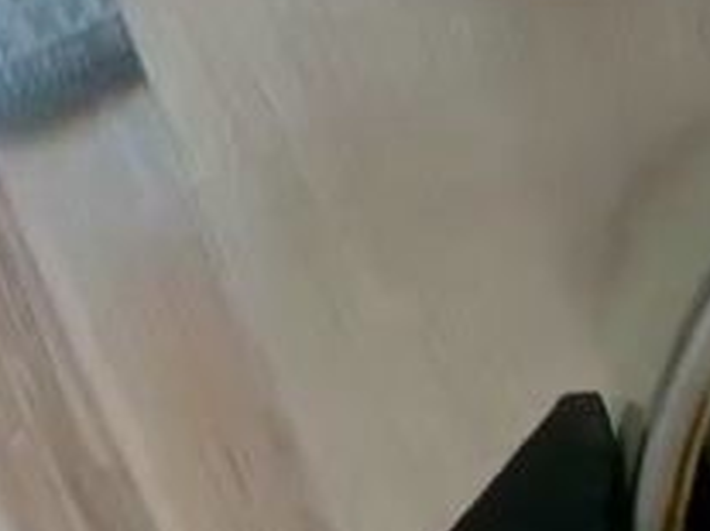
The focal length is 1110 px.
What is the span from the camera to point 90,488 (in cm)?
25.4

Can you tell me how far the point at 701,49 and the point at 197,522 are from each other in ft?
0.49

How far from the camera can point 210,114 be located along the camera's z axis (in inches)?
7.35

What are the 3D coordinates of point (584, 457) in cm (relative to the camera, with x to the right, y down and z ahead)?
(1.8, 1.5, 8.6)

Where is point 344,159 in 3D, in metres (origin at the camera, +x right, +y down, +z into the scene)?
(-0.001, -0.018, 0.186)

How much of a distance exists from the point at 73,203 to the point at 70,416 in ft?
0.15

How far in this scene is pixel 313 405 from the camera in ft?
0.64

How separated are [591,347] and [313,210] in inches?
2.09

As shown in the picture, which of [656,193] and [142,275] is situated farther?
[142,275]

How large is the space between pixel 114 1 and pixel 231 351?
86 mm

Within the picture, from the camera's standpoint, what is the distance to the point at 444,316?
19.0cm

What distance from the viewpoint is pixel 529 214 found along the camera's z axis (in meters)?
0.19

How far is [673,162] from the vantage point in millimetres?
188

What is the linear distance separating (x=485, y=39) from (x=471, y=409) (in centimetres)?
6.3

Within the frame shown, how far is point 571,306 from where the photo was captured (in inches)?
7.44

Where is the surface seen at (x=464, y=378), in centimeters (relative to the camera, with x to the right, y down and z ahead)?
(1.9, 1.9, 19.2)

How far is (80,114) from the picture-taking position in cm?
23.7

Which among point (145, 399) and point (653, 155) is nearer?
point (653, 155)

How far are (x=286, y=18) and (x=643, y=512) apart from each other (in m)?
0.12

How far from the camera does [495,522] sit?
76mm
